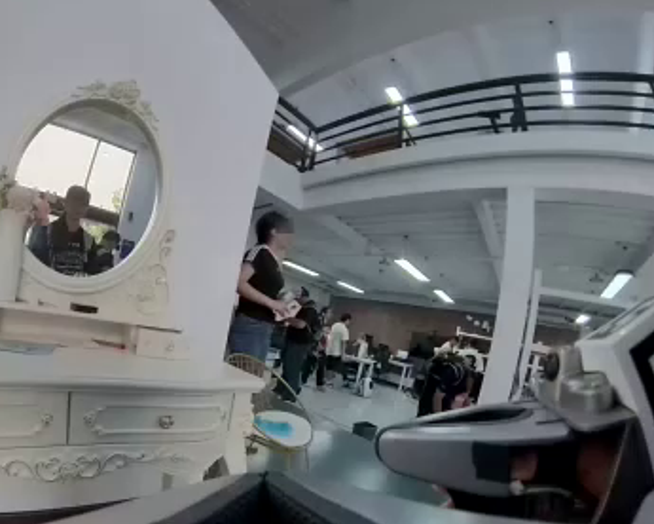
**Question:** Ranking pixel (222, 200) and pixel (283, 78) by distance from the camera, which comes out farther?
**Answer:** pixel (283, 78)

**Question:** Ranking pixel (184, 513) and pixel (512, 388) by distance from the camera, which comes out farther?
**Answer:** pixel (512, 388)

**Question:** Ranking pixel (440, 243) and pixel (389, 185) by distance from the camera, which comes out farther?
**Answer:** pixel (440, 243)

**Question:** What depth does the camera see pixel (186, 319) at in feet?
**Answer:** 3.1ft

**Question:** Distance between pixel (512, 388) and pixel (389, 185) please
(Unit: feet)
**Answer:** 6.9ft

